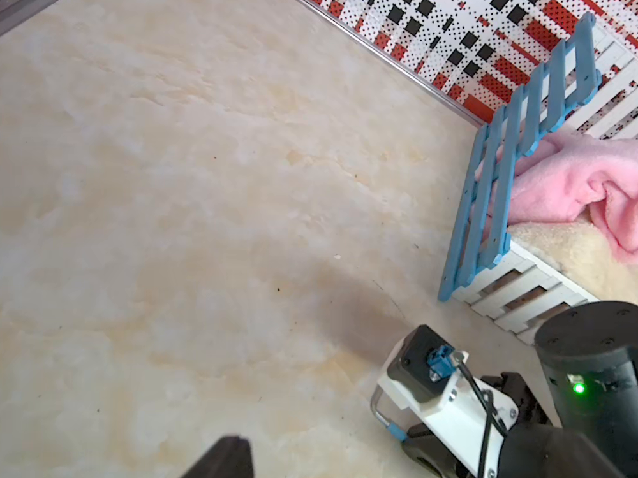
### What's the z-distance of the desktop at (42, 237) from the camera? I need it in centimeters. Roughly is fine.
Around 34 centimetres.

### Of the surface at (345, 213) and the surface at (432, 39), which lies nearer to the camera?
The surface at (345, 213).

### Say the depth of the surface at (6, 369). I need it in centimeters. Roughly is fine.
Around 30 centimetres.

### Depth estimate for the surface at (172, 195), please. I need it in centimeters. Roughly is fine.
Around 39 centimetres.

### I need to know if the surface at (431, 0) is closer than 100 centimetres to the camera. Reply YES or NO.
YES.

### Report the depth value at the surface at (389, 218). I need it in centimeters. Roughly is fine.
Around 47 centimetres.

